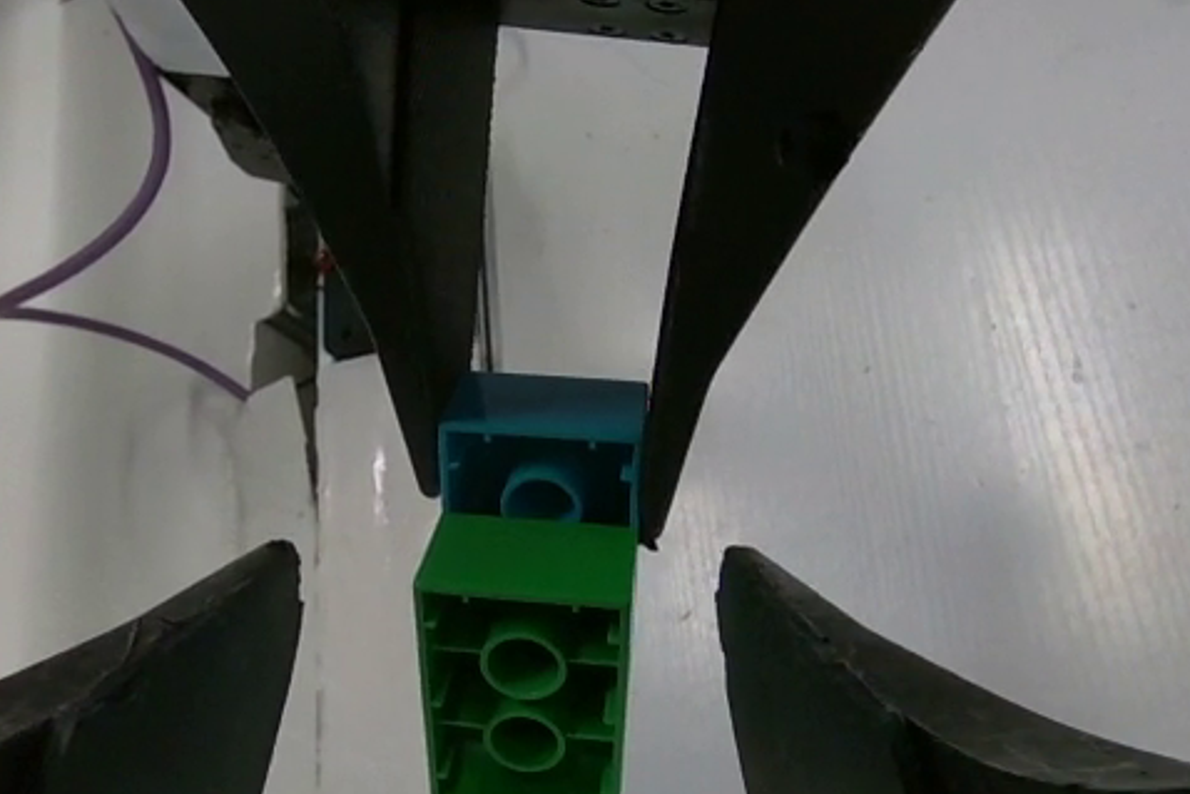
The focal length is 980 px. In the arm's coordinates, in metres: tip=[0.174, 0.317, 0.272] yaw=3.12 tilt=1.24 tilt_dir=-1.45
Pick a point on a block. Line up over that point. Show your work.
Block: at (534, 446)
Spot straight below the gripper: (504, 569)
Error right in the picture ≈ 0.006 m
Error up in the picture ≈ 0.019 m
Picture right, in the arm's axes = (cos(yaw), sin(yaw)) = (cos(3.12), sin(3.12)) = (-1.000, 0.022)
Picture up, in the arm's axes = (-sin(yaw), cos(yaw)) = (-0.022, -1.000)
Move = error right × picture right + error up × picture up = 0.006 × (-1.000, 0.022) + 0.019 × (-0.022, -1.000) = (-0.006, -0.019) m
Target = tip + move = (0.174, 0.317) + (-0.006, -0.019) = (0.168, 0.298) m
Distance to move = √((-0.006)² + (-0.019)²) = 0.01992 m
Already lined up (within 0.02 m)? 0.01992 < 0.02, so yes
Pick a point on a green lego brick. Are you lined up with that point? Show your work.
Green lego brick: at (524, 601)
Spot straight below the gripper: (504, 569)
Error right in the picture ≈ 0.006 m
Error up in the picture ≈ -0.007 m
Picture right, in the arm's axes = (cos(yaw), sin(yaw)) = (cos(3.12), sin(3.12)) = (-1.000, 0.022)
Picture up, in the arm's axes = (-sin(yaw), cos(yaw)) = (-0.022, -1.000)
Move = error right × picture right + error up × picture up = 0.006 × (-1.000, 0.022) + (-0.007) × (-0.022, -1.000) = (-0.006, 0.007) m
Target = tip + move = (0.174, 0.317) + (-0.006, 0.007) = (0.168, 0.324) m
Distance to move = √((-0.006)² + 0.007²) = 0.009 m
Lined up (within 0.02 m)? 0.009 < 0.02, so yes
